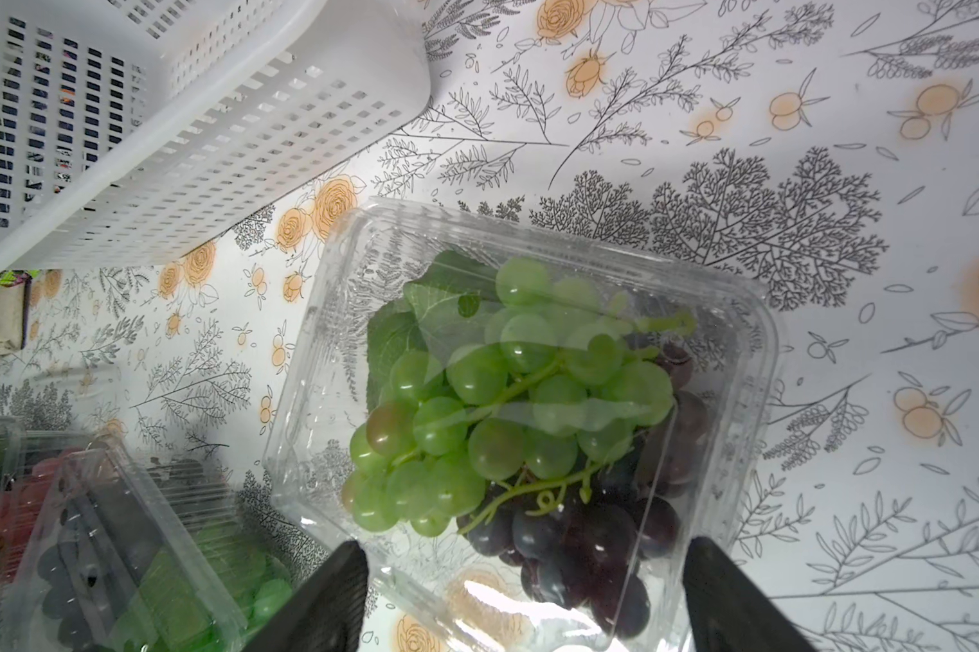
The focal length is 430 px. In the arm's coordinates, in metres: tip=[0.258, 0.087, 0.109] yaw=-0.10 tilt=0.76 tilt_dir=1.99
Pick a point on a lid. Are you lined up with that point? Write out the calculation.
Lid: pixel (520, 408)
Going straight down, the gripper lands at: (587, 514)
Error right in the image ≈ -0.016 m
Error up in the image ≈ 0.032 m
Image right, in the arm's axes = (cos(yaw), sin(yaw)) = (cos(-0.10), sin(-0.10)) = (0.995, -0.100)
Image up, in the arm's axes = (-sin(yaw), cos(yaw)) = (0.100, 0.995)
Move = error right * image right + error up * image up = -0.016 * (0.995, -0.100) + 0.032 * (0.100, 0.995) = (-0.013, 0.033) m
Target = tip + move = (0.258, 0.087) + (-0.013, 0.033) = (0.245, 0.120) m
Length of the move = sqrt((-0.013)^2 + 0.033^2) = 0.035 m
Lined up (within 0.02 m)? 0.035 >= 0.02, so no
